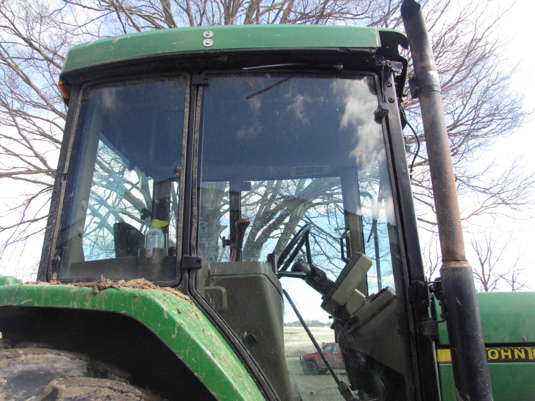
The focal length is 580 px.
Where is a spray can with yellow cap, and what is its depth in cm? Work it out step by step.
Location: (155, 238)
Edges: (147, 262), (160, 220)
Size in pixels = √((160 - 147)² + (262 - 220)²) = 44 px
True size ≈ 23.7 cm
Depth = focal length × true size / size in pixels = 580 × 23.7 / 44 = 312.4 cm
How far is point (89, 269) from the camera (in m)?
3.07
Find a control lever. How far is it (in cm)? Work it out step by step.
Location: (239, 239)
Edges: (234, 261), (244, 219)
Size in pixels = √((244 - 234)² + (261 - 219)²) = 43 px
True size ≈ 24.6 cm
Depth = focal length × true size / size in pixels = 580 × 24.6 / 43 = 331.8 cm
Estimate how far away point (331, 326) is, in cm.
330.1
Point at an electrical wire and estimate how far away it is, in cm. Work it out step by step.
Location: (417, 142)
Edges: (404, 109), (412, 180)
Size in pixels = √((412 - 404)² + (180 - 109)²) = 71 px
True size ≈ 41.8 cm
Depth = focal length × true size / size in pixels = 580 × 41.8 / 71 = 341.5 cm
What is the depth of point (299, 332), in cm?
318.7
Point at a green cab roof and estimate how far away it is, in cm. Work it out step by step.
Location: (219, 40)
Edges: (67, 54), (398, 32)
Size in pixels = √((398 - 67)² + (54 - 32)²) = 332 px
True size ≈ 183.4 cm
Depth = focal length × true size / size in pixels = 580 × 183.4 / 332 = 320.4 cm
